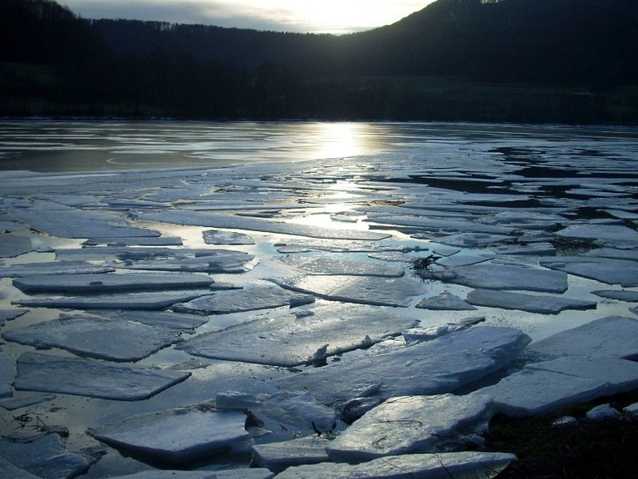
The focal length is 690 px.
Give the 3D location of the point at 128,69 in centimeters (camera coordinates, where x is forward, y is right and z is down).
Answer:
(5065, -1386, -1235)

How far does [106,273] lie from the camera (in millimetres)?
4679

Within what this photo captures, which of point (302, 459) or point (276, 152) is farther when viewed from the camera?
point (276, 152)

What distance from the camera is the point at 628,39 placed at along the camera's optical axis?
72.3 meters

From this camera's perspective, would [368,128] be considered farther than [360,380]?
Yes

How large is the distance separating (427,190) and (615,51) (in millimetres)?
70683

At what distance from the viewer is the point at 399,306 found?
4.09 meters

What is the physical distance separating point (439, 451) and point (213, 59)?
180 ft

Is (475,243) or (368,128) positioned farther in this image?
(368,128)

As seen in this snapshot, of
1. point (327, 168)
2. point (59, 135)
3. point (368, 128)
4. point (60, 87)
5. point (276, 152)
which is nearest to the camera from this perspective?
point (327, 168)

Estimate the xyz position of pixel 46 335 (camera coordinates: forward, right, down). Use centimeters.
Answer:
(346, -135, 47)

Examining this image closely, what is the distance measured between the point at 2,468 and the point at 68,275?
2.48m

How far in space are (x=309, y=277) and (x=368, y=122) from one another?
132ft

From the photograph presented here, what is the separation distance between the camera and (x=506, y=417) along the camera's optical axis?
2620 mm

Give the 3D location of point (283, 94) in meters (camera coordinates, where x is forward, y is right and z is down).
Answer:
(52.26, -2.66, -10.91)

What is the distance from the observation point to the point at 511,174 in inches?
466

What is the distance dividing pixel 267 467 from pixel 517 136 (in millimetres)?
25391

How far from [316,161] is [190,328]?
10.7 metres

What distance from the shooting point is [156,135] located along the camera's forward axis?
23069 millimetres

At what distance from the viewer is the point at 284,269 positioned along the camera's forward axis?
491cm

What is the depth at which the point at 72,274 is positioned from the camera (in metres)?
4.63

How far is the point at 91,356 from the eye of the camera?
3.23 metres

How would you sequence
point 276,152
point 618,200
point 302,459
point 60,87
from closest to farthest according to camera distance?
1. point 302,459
2. point 618,200
3. point 276,152
4. point 60,87
